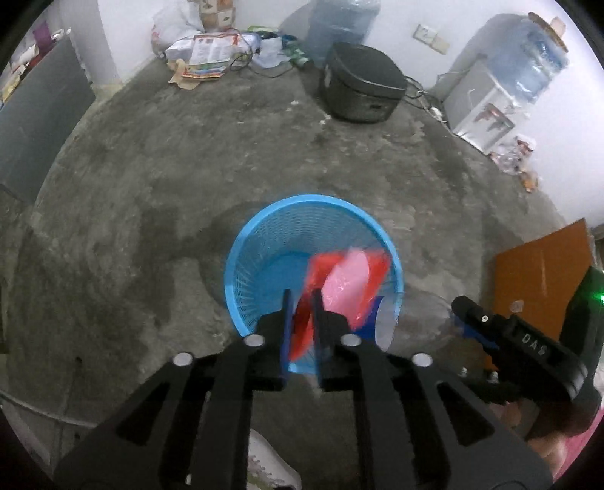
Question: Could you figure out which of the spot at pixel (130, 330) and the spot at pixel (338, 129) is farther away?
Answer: spot at pixel (338, 129)

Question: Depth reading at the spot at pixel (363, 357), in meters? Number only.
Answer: 0.069

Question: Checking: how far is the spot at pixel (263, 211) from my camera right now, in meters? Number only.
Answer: 0.314

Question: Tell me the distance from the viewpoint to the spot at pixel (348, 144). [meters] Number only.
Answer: 0.654

